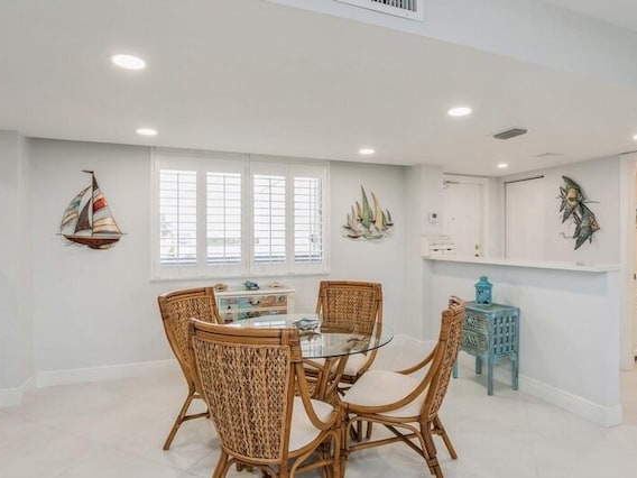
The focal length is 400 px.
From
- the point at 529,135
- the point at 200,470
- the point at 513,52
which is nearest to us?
the point at 513,52

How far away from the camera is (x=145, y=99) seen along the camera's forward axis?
2528 mm

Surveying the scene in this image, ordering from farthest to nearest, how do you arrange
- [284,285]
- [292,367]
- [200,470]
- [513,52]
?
[284,285] → [200,470] → [513,52] → [292,367]

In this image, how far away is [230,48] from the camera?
182cm

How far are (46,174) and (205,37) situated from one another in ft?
9.24

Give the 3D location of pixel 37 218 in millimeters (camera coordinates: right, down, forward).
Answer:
(-2524, -186, 3669)

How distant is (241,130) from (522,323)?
2903 mm

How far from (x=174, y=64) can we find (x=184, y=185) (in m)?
2.18

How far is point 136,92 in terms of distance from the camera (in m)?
2.41

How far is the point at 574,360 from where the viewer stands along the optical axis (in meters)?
3.00

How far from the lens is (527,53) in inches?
74.6

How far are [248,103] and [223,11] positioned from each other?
1087 millimetres

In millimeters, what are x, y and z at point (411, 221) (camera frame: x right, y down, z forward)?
(1134, -212, 4846)

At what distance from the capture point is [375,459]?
2.41 m

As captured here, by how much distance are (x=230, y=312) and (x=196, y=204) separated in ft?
3.78

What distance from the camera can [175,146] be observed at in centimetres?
387

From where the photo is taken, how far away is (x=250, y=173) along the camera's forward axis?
4.29 meters

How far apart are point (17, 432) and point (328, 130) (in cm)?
312

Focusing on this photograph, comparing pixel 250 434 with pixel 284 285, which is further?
pixel 284 285

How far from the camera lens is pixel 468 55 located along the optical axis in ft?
6.06

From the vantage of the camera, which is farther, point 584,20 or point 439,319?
point 439,319

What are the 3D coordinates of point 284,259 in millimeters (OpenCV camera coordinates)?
(-376, 230, 4432)
